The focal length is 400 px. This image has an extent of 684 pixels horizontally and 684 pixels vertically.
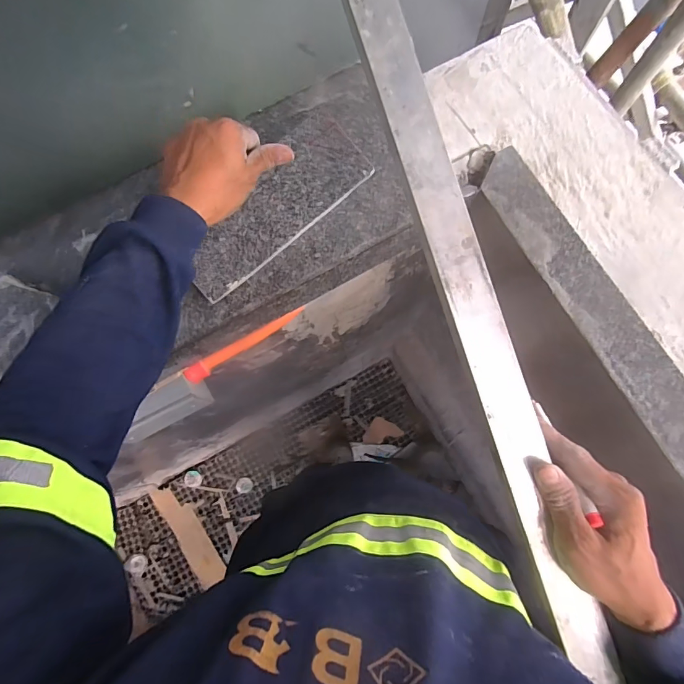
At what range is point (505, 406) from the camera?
1.052ft

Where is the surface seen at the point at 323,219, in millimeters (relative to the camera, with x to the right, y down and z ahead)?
(-20, -133, 437)

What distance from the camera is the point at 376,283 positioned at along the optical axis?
2.066 ft

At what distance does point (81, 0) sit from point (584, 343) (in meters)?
0.66

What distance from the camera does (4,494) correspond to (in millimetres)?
222

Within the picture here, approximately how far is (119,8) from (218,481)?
53.14 inches

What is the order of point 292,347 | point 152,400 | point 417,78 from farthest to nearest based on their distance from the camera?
point 292,347 > point 152,400 > point 417,78

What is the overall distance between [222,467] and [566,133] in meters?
1.41

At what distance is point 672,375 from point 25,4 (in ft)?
2.52

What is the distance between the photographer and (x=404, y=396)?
4.838 ft

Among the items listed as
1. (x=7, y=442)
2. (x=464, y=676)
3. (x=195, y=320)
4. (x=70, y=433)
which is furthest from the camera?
(x=195, y=320)

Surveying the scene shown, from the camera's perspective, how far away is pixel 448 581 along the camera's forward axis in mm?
270

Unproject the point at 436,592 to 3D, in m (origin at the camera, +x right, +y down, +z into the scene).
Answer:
(0.059, 0.155, 0.250)

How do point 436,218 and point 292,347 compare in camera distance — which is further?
point 292,347

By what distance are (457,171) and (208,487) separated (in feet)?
4.51

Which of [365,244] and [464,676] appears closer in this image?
[464,676]

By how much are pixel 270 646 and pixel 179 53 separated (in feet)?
2.25

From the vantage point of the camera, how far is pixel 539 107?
1.557 ft

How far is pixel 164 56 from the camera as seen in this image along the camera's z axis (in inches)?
21.68

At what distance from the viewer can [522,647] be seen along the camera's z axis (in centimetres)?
24.3

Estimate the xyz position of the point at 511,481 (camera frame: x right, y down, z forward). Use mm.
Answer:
(135, 111, 321)

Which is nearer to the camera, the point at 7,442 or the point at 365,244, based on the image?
the point at 7,442

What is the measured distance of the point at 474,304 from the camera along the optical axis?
321mm
